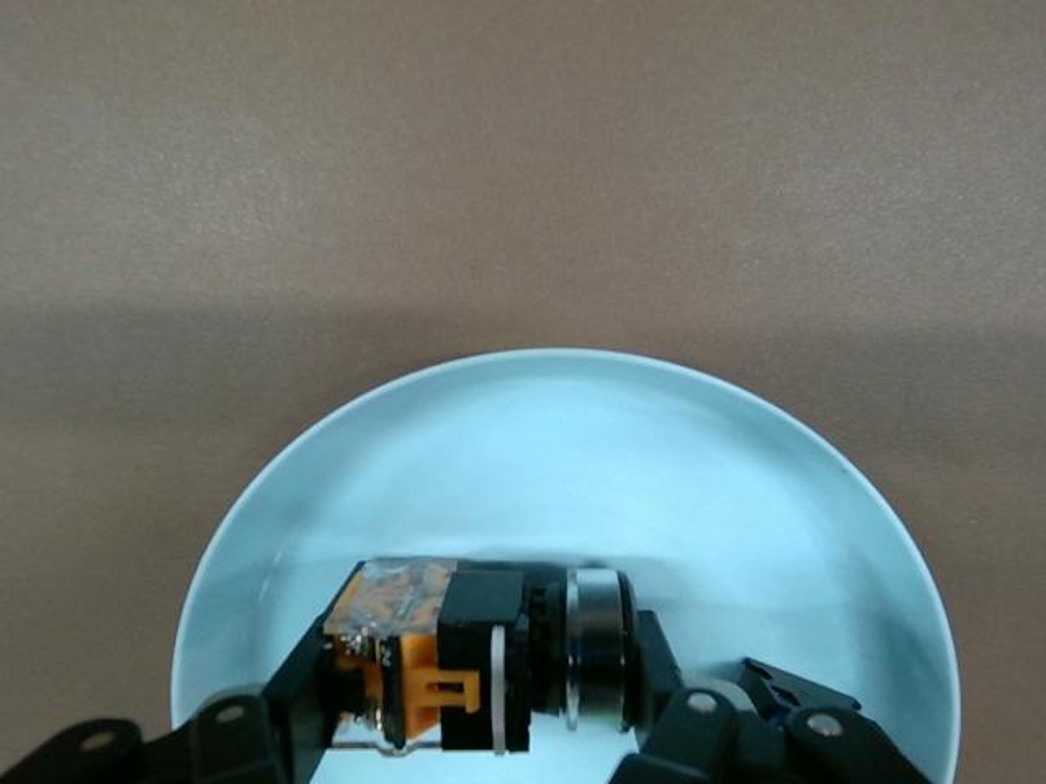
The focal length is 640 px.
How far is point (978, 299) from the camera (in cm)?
14.8
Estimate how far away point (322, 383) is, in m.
0.158
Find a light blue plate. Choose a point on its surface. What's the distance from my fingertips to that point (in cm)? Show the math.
Where the fingertips would meet: pixel (488, 638), depth ~ 16.4 cm
Light blue plate: pixel (644, 466), depth ~ 15.5 cm
Forward = object depth - fingertip depth = 15.5 - 16.4 = -0.9 cm
Right of the fingertips ~ 3.9 cm
Down from the fingertips ~ -4.6 cm
Straight-line distance = sqrt(forward**2 + right**2 + down**2) = sqrt((-0.9)**2 + 3.9**2 + (-4.6)**2) = 6.1 cm
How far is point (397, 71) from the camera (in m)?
0.146
